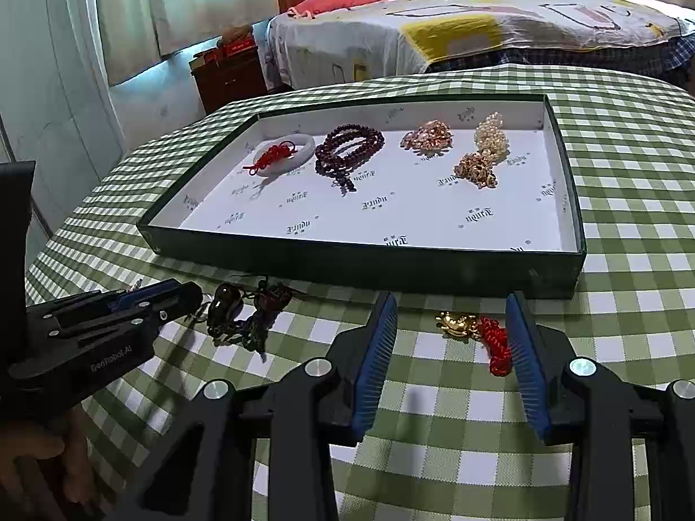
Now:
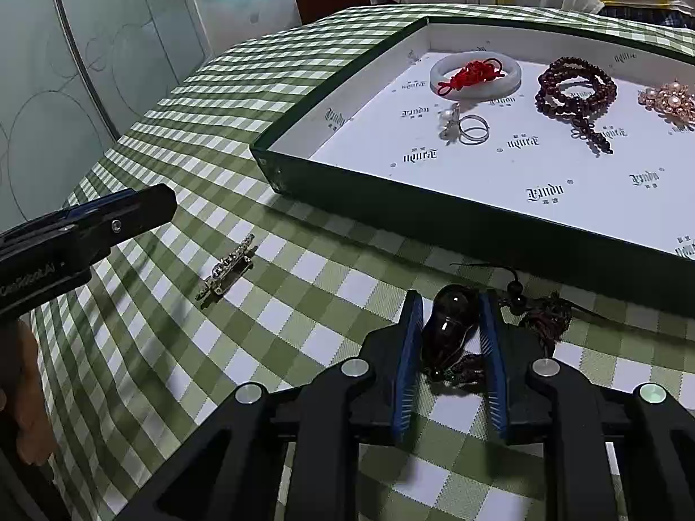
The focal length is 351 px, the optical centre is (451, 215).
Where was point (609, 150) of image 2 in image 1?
[354, 189]
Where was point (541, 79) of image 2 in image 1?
[318, 149]
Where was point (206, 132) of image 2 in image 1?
[117, 221]
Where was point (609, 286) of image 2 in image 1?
[312, 274]
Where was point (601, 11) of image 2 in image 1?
[429, 69]
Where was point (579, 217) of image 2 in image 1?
[314, 238]
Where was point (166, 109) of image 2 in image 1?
[90, 206]
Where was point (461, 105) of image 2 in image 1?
[269, 179]
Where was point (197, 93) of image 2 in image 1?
[112, 191]
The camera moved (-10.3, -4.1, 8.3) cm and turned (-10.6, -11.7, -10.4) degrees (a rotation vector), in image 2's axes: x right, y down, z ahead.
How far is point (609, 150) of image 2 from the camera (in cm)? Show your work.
Match in image 1: (354, 189)
Lens distortion: too large to triangulate
Estimated depth: about 18.5 cm
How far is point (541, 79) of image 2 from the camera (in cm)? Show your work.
Match in image 1: (318, 149)
Lens distortion: too large to triangulate
Estimated depth: about 21.7 cm
